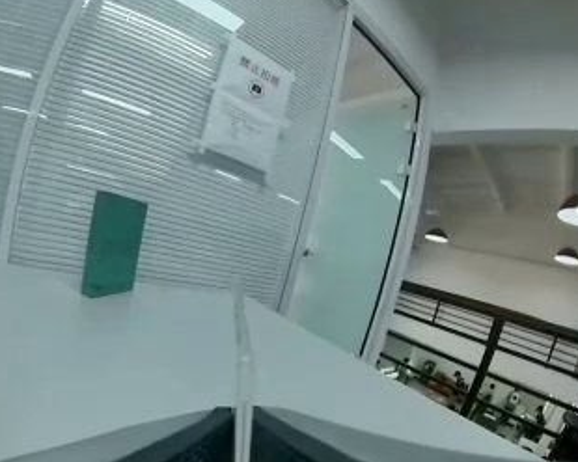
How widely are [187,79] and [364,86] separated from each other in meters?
1.168

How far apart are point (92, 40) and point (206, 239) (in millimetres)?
800

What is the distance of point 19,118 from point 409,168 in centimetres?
217.3

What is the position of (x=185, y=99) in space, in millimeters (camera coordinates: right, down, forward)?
(-352, -478, 930)

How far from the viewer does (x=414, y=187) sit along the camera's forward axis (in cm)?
199.4

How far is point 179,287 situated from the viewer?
3.065 feet

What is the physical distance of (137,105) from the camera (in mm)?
823

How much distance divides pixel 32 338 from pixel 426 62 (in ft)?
8.917

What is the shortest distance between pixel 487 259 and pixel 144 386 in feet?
21.325

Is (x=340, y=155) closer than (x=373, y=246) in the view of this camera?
Yes

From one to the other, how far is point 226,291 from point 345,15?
1.619 metres

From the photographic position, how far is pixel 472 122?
1888 millimetres

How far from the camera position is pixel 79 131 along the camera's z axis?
711 millimetres

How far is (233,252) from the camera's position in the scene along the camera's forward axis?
3.631ft

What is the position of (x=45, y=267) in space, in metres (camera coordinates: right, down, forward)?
(-0.730, 0.091, 0.658)

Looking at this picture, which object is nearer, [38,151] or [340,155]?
[38,151]

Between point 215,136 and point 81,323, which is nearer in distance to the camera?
point 81,323

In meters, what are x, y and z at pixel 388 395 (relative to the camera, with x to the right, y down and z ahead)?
(0.203, 0.312, 0.485)

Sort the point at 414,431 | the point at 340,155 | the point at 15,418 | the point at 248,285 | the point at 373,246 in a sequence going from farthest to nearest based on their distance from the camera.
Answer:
the point at 373,246 > the point at 340,155 > the point at 248,285 > the point at 414,431 > the point at 15,418

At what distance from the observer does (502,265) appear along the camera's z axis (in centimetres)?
501.5

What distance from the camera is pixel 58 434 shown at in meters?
0.170

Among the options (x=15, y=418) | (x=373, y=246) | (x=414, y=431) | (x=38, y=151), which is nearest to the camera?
(x=15, y=418)

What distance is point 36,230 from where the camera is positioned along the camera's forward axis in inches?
25.23
